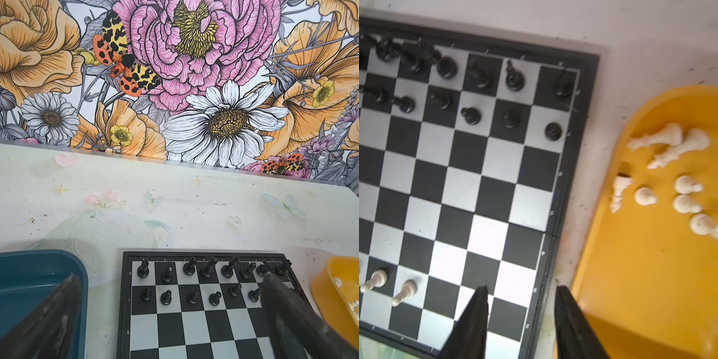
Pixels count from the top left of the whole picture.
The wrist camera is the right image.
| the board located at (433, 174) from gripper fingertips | 165 mm. |
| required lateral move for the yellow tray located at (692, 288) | Right. |
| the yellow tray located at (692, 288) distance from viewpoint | 210 mm. |
